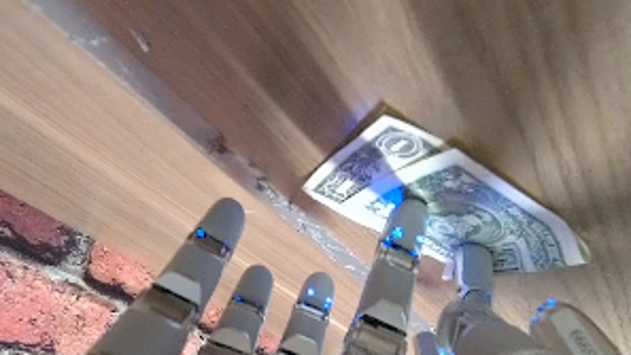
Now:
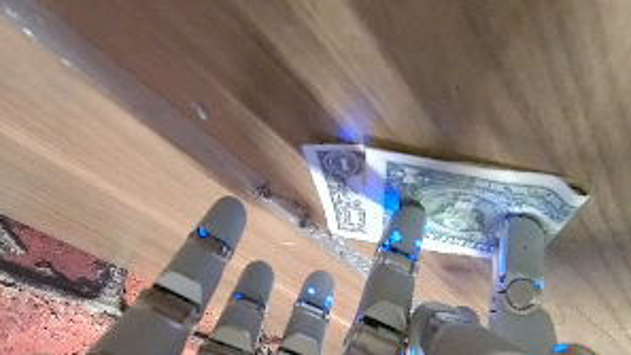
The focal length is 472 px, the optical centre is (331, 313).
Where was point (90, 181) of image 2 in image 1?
[41, 129]
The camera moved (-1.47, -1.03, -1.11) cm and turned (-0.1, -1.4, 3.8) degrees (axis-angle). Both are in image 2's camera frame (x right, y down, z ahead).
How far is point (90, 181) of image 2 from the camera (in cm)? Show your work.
Match in image 1: (41, 129)
Lens distortion: small, but non-square pixels can throw off triangulation
Estimated depth ≈ 23.4 cm
